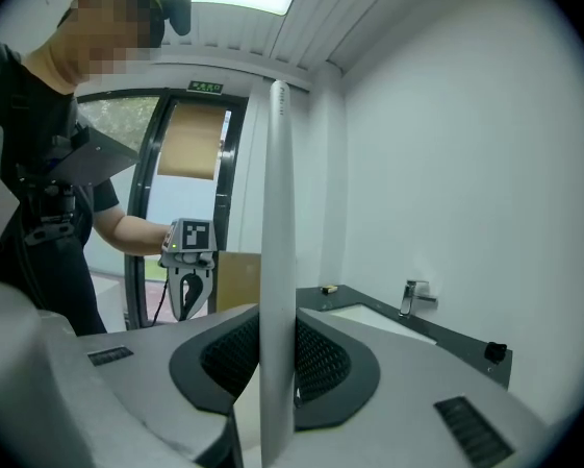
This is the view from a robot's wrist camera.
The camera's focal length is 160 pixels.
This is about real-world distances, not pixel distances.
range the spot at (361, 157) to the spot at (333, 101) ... 64.9 centimeters.
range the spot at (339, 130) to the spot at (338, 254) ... 104.2 centimeters.
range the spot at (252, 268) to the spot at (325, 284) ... 60.7 centimeters.
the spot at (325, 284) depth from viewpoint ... 118.0 centimeters.
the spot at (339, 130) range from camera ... 117.7 centimeters.
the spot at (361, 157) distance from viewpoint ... 107.5 centimeters.
